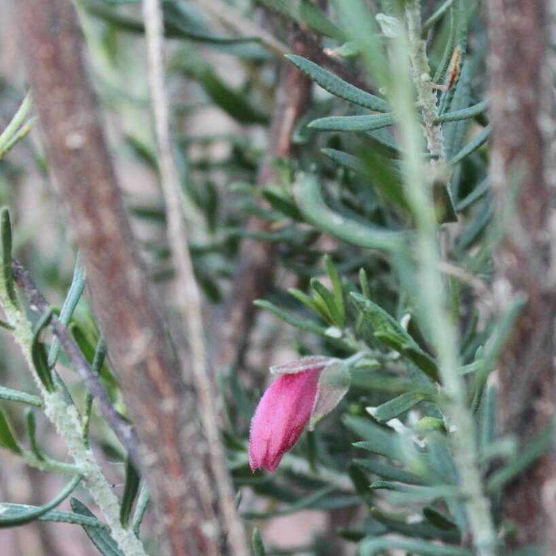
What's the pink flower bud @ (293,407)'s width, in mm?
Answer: 9 mm
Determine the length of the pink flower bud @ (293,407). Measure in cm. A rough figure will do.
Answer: 2 cm
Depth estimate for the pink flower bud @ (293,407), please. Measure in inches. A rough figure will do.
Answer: 8 in
